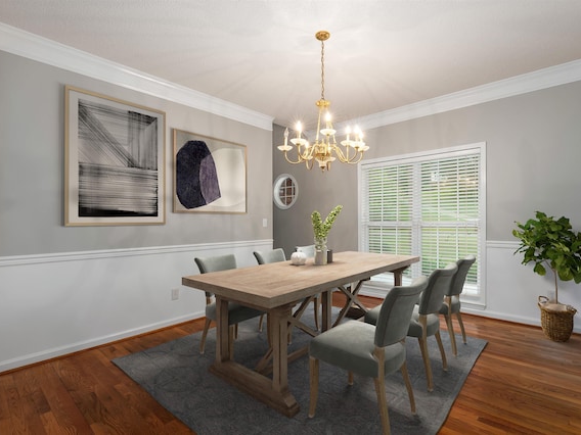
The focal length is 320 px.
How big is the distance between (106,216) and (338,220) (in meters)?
3.28

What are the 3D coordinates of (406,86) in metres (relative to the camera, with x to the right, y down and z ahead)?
(1.36, -1.53, 3.64)

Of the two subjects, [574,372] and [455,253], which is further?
[455,253]

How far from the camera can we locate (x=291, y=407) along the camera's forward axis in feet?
6.40

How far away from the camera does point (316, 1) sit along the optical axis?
7.32 feet

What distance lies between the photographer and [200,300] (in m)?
3.98

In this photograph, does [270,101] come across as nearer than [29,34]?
No

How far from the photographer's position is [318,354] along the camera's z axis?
6.34ft

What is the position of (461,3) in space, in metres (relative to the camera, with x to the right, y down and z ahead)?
(1.23, -1.54, 2.22)

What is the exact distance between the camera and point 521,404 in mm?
1991

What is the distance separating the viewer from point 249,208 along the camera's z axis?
179 inches

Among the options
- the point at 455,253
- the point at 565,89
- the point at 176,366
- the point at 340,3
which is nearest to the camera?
the point at 340,3

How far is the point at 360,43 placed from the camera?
8.95 feet

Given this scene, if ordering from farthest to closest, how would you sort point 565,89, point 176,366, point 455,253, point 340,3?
1. point 455,253
2. point 565,89
3. point 176,366
4. point 340,3

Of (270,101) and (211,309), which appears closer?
(211,309)

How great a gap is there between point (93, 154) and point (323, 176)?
3362mm

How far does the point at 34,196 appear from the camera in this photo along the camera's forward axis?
2.77 m

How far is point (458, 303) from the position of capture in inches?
109

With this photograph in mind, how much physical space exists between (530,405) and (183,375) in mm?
2426

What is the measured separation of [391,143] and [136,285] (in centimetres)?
375

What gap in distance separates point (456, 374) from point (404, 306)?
1168 mm

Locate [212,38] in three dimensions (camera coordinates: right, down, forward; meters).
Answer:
(-0.66, -1.52, 2.71)

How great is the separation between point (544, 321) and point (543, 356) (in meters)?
0.52
